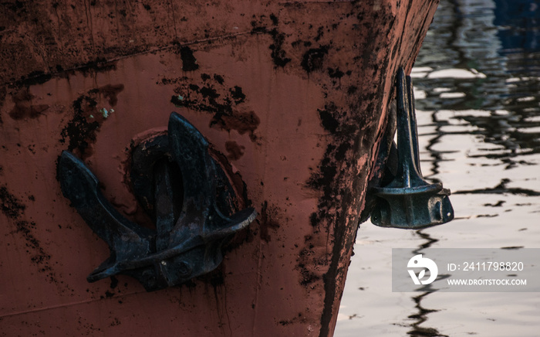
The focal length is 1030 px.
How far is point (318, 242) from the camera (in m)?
5.013
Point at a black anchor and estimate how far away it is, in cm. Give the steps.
Pixel: (169, 210)
Edge pixels: (79, 213), (252, 209)
Apparent size = √((252 - 79)² + (213 - 209)²) = 173 px
Real size ≈ 80.9 cm
Depth = focal length × real size / apparent size = 1030 × 80.9 / 173 = 481.7 cm
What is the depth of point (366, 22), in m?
4.635
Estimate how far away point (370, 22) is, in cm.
463.5
